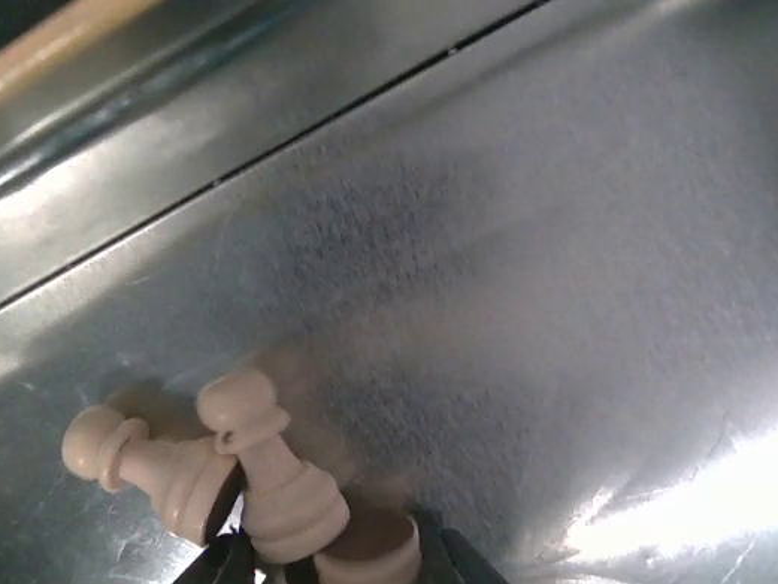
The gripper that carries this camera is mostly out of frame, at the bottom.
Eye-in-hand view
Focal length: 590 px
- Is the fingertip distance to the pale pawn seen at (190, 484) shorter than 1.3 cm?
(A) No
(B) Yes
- A
